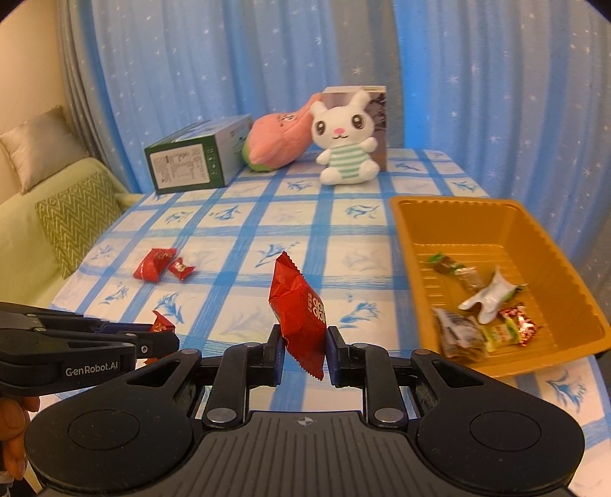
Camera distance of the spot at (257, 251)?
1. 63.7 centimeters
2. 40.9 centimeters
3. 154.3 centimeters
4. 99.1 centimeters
2. 40.9 centimeters

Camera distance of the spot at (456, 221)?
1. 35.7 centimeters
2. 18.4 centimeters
1. 35.7 centimeters

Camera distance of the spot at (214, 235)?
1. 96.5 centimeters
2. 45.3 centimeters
2. 45.3 centimeters

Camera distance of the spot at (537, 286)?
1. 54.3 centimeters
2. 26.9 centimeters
2. 26.9 centimeters

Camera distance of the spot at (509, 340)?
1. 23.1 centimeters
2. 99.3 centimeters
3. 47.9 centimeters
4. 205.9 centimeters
1. 23.1 centimeters

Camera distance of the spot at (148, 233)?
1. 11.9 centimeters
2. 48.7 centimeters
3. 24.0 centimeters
2. 48.7 centimeters

